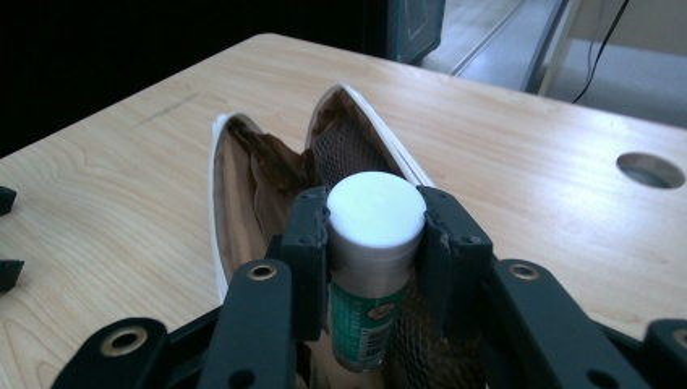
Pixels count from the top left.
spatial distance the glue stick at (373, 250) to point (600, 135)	375 mm
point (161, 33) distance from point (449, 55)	1548 mm
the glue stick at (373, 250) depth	78 mm
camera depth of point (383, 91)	430 mm
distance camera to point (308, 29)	1341 mm
